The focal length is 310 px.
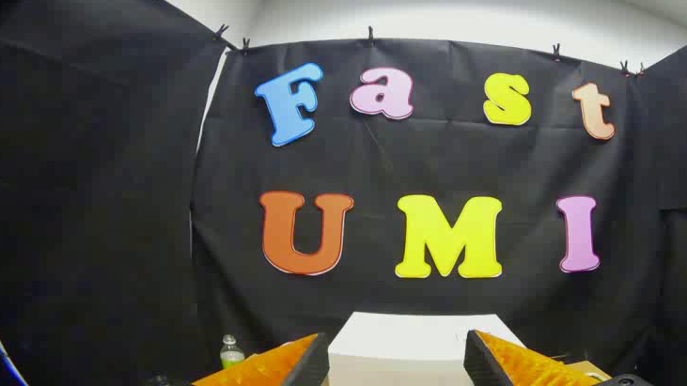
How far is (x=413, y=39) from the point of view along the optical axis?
1.038 metres

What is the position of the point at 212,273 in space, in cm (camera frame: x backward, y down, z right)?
(-98.5, 32.0, -48.8)

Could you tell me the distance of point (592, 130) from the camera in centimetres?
83.0

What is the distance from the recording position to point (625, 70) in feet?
2.701

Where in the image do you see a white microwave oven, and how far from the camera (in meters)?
(408, 372), 0.472 meters

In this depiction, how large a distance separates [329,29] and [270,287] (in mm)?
1679

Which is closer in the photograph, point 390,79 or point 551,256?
point 551,256

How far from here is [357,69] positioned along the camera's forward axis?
3.466 ft

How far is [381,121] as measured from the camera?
1003 mm

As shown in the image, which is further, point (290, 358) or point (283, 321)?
point (283, 321)

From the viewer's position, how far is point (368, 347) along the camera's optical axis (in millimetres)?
538

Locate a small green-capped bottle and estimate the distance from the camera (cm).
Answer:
[231,350], 59.0 cm

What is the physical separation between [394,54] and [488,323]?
3.573 ft

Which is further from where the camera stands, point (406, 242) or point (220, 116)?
point (220, 116)

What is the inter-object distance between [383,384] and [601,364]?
0.971 m

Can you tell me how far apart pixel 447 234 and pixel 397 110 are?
1.678 feet

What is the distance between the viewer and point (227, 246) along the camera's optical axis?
39.07 inches

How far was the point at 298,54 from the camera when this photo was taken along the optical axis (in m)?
1.114

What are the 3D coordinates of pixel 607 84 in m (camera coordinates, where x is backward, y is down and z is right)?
(-0.838, -0.566, 1.101)
